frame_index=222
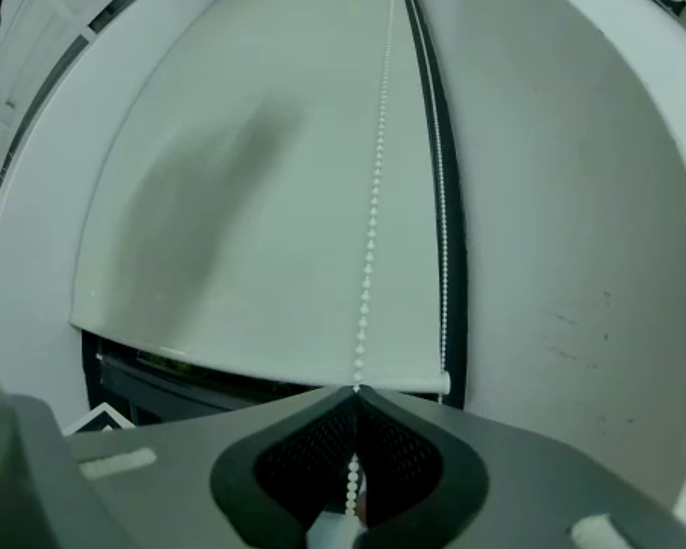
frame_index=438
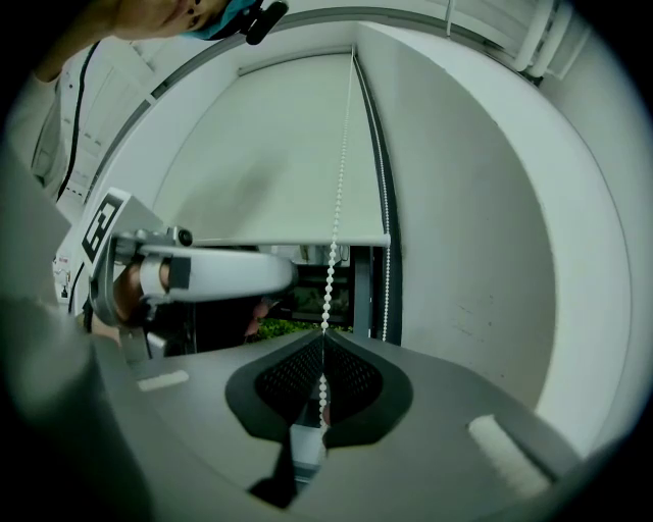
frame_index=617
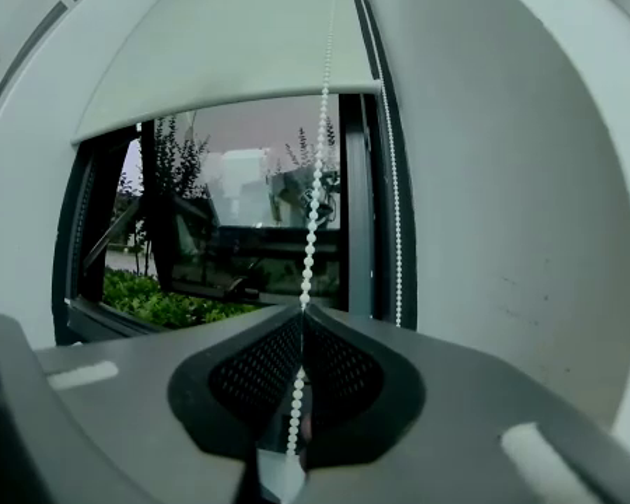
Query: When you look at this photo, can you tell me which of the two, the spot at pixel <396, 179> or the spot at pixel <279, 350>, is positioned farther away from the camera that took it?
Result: spot at pixel <396, 179>
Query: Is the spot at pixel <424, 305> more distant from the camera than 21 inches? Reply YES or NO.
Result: NO
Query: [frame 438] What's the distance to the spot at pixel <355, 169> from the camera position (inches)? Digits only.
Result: 10.7
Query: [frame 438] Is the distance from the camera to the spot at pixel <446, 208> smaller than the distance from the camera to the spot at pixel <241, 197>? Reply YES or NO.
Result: YES
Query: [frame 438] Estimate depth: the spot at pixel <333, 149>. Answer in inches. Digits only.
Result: 11.2
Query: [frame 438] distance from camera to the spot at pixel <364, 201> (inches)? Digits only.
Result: 10.1
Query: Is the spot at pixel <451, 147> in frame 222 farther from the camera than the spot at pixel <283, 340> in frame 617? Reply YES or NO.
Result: YES
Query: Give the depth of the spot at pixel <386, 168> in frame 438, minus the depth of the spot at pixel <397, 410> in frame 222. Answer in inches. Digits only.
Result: 8.5
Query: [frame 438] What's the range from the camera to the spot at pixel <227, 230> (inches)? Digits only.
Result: 9.9
